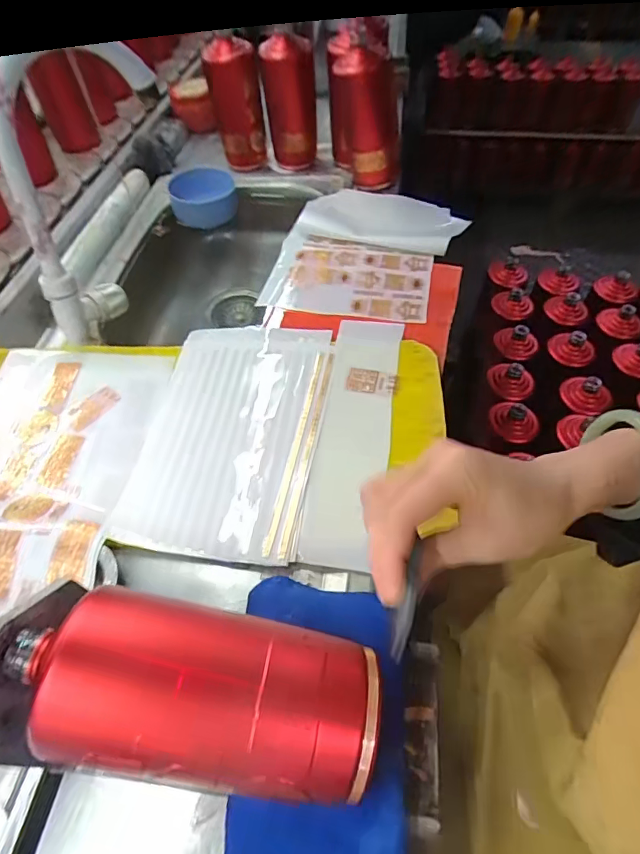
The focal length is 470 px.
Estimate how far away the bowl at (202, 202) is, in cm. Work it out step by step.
Edge pixels: (169, 198), (238, 198)
Real size ≈ 11.5 cm
Apparent size = 238 - 169 = 69 px
Distance from the camera = focal length × real size / apparent size = 470 × 11.5 / 69 = 78.3 cm
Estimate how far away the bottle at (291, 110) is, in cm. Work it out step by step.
Edge pixels: (285, 33), (292, 171)
Real size ≈ 22.8 cm
Apparent size = √((292 - 285)² + (171 - 33)²) = 138 px
Distance from the camera = focal length × real size / apparent size = 470 × 22.8 / 138 = 77.7 cm
